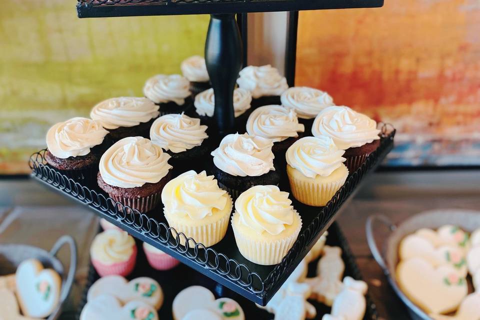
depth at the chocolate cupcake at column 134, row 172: 0.565 meters
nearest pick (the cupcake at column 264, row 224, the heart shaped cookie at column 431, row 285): the cupcake
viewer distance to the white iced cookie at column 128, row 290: 0.719 meters
